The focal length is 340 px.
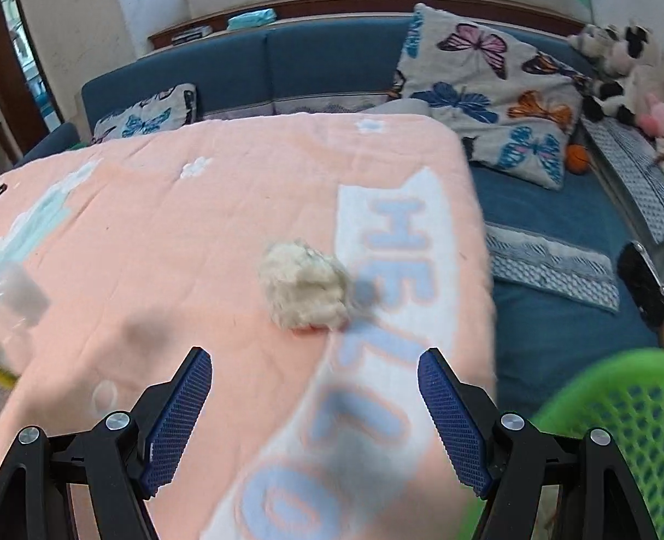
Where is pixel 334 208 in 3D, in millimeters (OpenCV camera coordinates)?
(2, -51, 279)

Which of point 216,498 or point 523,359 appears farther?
point 523,359

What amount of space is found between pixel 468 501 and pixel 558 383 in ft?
1.37

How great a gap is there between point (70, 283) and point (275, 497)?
271 mm

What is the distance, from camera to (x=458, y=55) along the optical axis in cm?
76.3

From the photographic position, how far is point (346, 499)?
13.7cm

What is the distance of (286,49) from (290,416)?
1.15m

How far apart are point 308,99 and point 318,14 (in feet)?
1.40

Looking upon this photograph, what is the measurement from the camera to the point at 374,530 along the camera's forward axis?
12.4 cm

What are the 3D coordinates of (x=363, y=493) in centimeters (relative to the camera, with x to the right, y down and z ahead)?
(1.7, 10.9, 13.8)

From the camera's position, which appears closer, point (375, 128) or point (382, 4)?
point (375, 128)

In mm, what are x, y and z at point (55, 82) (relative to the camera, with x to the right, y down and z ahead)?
(-1595, -1095, 1222)

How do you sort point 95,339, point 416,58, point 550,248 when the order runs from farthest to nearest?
point 416,58
point 550,248
point 95,339

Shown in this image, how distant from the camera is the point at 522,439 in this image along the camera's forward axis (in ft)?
0.22

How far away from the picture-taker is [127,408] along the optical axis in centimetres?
17.3

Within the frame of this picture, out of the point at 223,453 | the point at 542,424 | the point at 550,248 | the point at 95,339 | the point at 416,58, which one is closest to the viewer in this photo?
the point at 542,424

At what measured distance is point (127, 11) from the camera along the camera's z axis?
3.256 ft

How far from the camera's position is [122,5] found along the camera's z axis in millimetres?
946

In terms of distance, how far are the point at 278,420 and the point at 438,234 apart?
172 millimetres

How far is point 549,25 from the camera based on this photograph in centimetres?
84.9

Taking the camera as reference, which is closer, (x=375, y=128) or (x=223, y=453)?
(x=223, y=453)

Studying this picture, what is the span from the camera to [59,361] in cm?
19.6

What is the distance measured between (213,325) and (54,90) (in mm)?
2175
